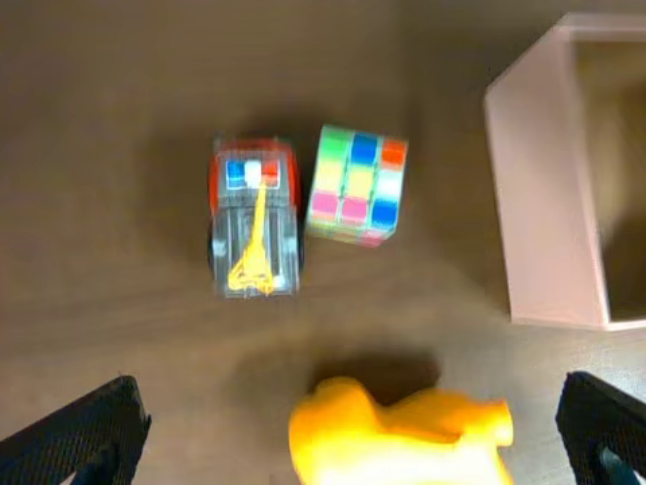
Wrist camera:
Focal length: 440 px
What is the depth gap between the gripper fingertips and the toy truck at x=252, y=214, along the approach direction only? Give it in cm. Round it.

Approximately 15 centimeters.

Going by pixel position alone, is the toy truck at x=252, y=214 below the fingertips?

No.

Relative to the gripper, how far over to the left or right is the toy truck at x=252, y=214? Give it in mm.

Estimate: 57 millimeters to the left.

